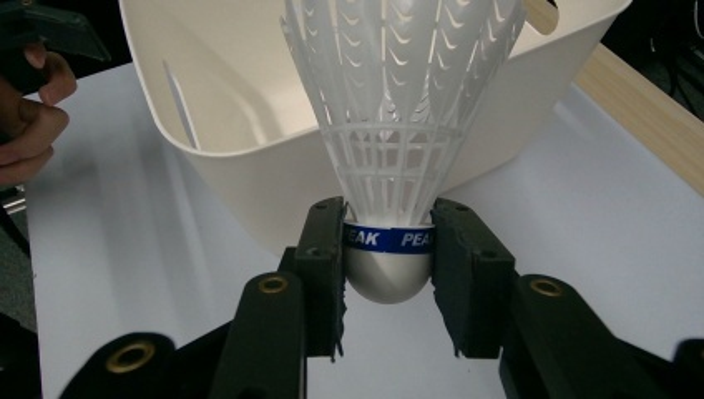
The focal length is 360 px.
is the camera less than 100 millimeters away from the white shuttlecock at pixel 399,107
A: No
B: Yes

B

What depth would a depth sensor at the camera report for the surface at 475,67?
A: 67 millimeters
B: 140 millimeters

A

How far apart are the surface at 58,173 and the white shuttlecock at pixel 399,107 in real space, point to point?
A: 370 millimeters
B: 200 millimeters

A

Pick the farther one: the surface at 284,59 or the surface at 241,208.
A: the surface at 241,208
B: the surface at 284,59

B

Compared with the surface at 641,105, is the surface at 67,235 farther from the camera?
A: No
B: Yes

A

